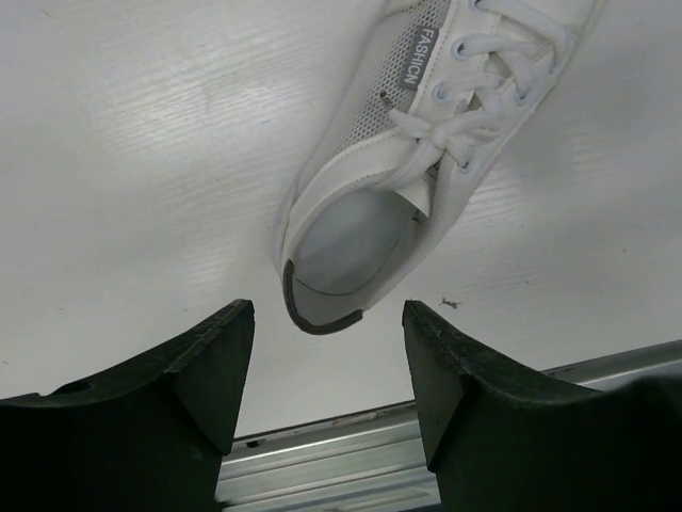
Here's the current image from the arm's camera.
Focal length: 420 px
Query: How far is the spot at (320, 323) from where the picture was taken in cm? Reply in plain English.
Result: From the look of it, the spot at (320, 323) is 19.3 cm from the camera.
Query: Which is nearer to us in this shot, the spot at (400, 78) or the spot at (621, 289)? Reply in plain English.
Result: Between the spot at (400, 78) and the spot at (621, 289), the one that comes first in depth is the spot at (400, 78).
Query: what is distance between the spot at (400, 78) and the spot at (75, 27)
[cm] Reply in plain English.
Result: The direct distance between the spot at (400, 78) and the spot at (75, 27) works out to 17.6 cm.
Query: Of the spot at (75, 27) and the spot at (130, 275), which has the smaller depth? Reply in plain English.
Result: Looking at the spot at (75, 27) and the spot at (130, 275), what sits nearer the lens is the spot at (75, 27).
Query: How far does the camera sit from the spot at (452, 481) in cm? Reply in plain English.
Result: The estimated depth of the spot at (452, 481) from the camera is 8.9 cm.
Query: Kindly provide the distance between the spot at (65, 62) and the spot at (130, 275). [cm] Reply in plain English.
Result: The spot at (65, 62) and the spot at (130, 275) sit about 12.6 cm from each other.
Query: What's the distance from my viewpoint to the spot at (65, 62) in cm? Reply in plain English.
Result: Looking through the camera, the spot at (65, 62) is about 22.2 cm away.
